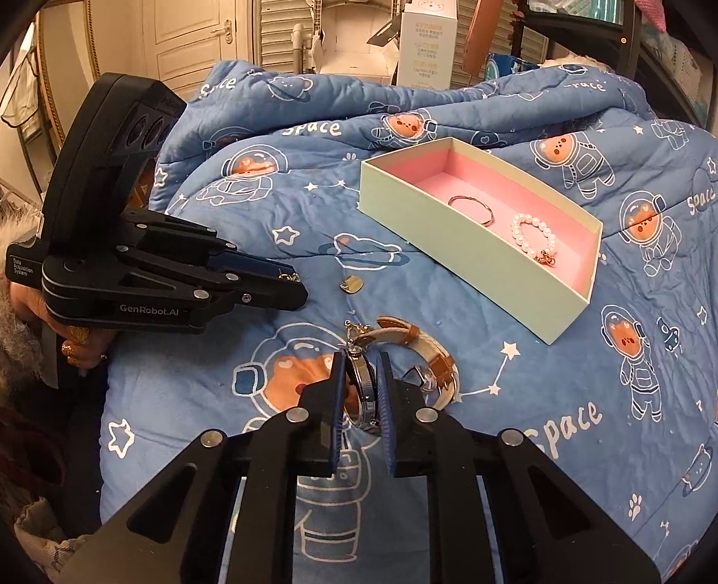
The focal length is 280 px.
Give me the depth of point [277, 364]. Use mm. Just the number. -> 146
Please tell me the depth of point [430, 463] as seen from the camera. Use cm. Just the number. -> 6.3
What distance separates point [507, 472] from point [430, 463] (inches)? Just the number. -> 0.8
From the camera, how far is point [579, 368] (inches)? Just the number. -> 5.9
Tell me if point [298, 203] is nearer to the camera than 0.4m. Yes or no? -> yes
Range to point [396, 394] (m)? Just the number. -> 0.094
